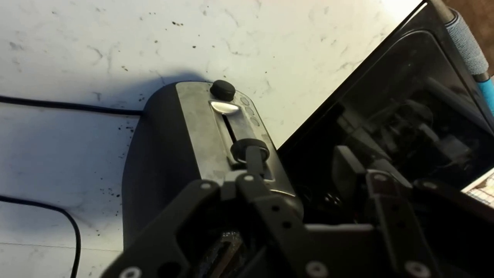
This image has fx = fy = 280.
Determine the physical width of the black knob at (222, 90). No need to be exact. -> The black knob at (222, 90) is roughly 27 millimeters across.
